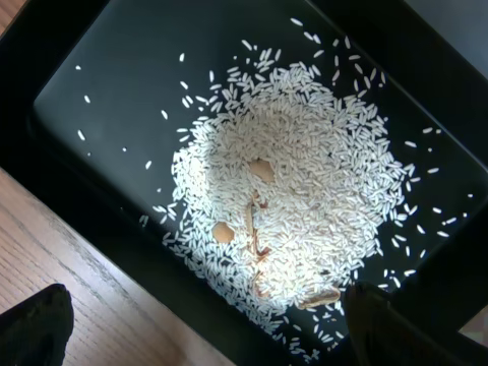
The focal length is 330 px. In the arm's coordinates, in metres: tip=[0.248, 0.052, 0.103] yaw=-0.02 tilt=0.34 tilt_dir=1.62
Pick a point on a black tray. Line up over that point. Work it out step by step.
Black tray: pixel (88, 178)
Where the gripper would land: (208, 217)
Gap right in the image ≈ -0.075 m
Gap up in the image ≈ 0.022 m
Image right, in the arm's axes = (cos(yaw), sin(yaw)) = (cos(-0.02), sin(-0.02)) = (1.000, -0.020)
Image up, in the arm's axes = (-sin(yaw), cos(yaw)) = (0.020, 1.000)
Move = gap right * image right + gap up * image up = -0.075 * (1.000, -0.020) + 0.022 * (0.020, 1.000) = (-0.075, 0.024) m
Target = tip + move = (0.248, 0.052) + (-0.075, 0.024) = (0.173, 0.076) m
Distance to move = sqrt((-0.075)^2 + 0.024^2) = 0.079 m
Lined up to begin with (within 0.02 m)? 0.079 >= 0.02, so no
